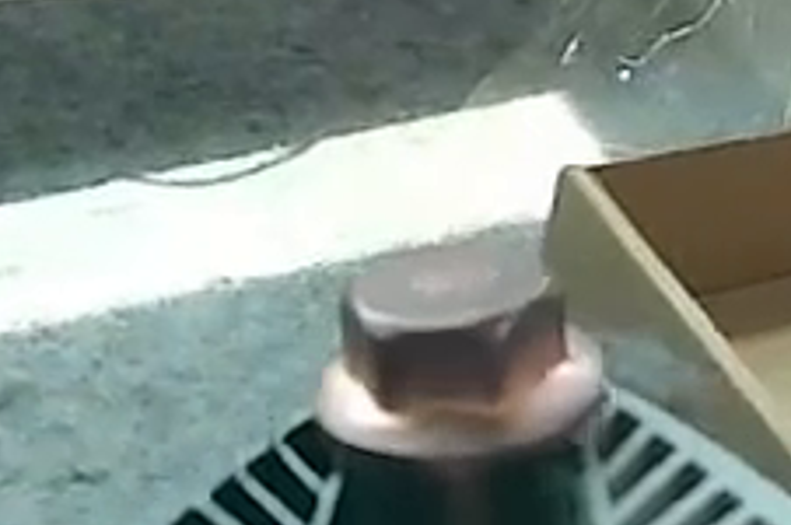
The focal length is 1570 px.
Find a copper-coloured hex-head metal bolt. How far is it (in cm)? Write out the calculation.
Location: (463, 365)
Edge pixels: (460, 246), (460, 460)
Size in pixels = 460 - 246 = 214 px
Actual size ≈ 1.5 cm
Depth = focal length × actual size / size in pixels = 1570 × 1.5 / 214 = 11.0 cm
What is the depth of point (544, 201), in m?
0.438
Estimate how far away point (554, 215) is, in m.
0.363
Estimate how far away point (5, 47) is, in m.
0.473
